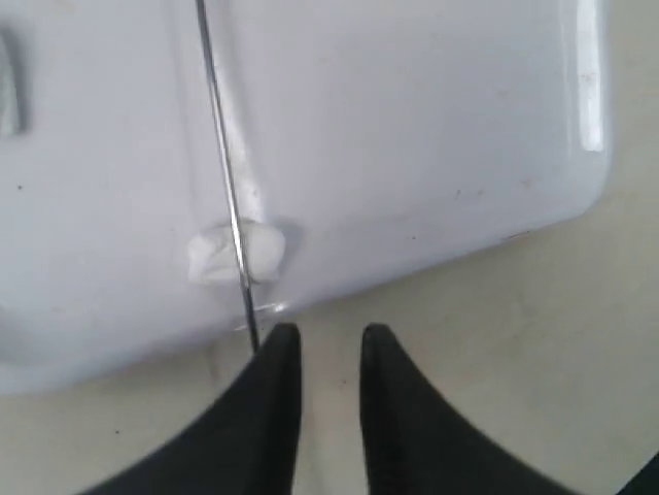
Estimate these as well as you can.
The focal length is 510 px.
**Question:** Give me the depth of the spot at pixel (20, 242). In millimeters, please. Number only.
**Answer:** 131

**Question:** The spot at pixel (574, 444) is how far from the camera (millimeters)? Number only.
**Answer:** 254

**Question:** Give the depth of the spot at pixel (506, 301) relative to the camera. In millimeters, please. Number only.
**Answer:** 225

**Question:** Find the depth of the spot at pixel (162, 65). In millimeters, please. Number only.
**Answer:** 143

